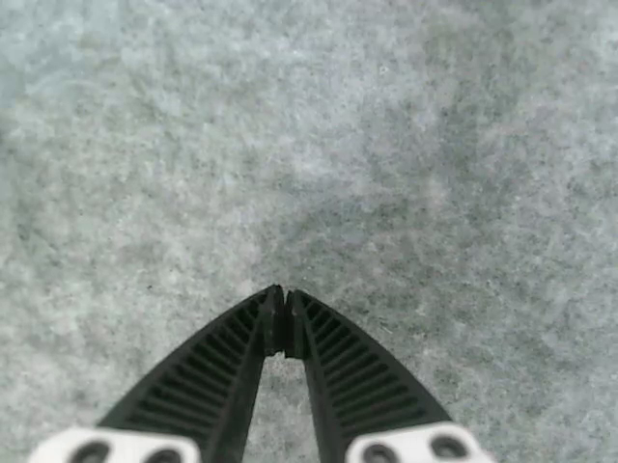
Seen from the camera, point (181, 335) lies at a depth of 135 mm.
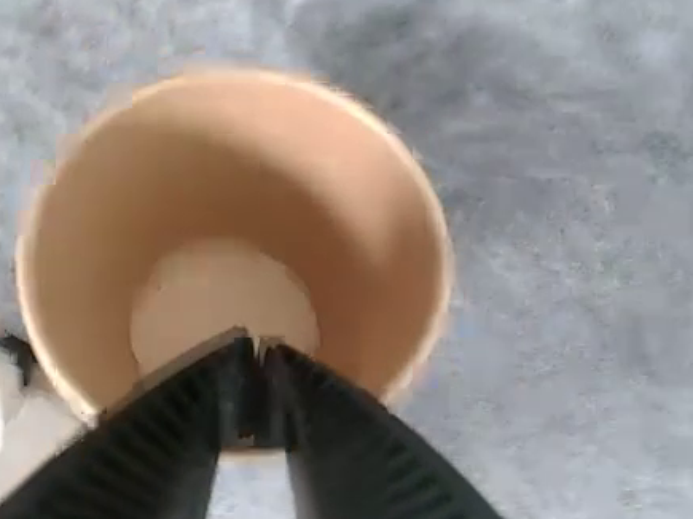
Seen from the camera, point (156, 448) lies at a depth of 100 mm.
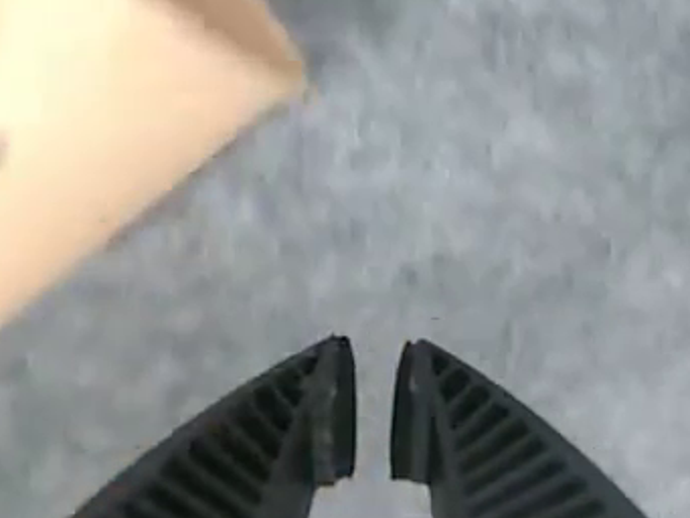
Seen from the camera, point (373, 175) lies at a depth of 243 mm.
